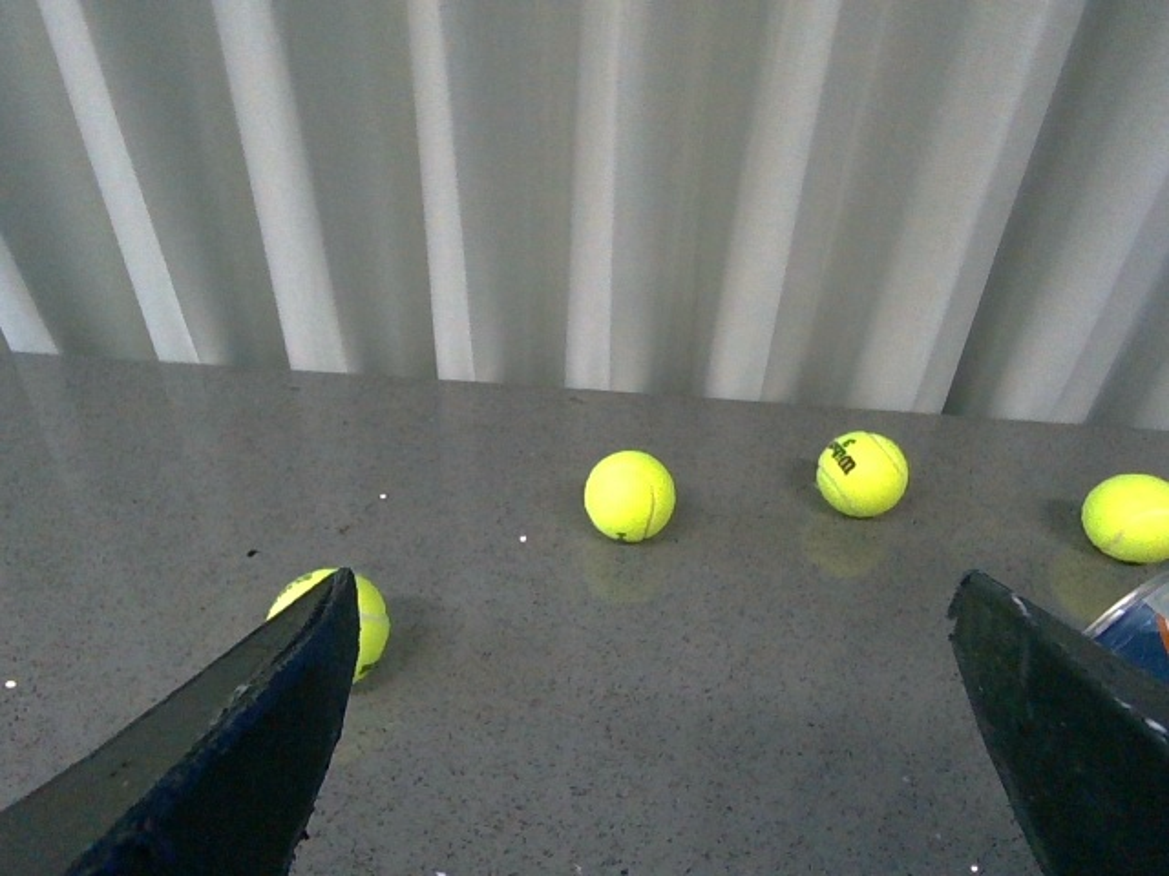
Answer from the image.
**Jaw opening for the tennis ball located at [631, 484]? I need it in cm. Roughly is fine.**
7 cm

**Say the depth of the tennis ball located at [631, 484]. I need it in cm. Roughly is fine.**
52 cm

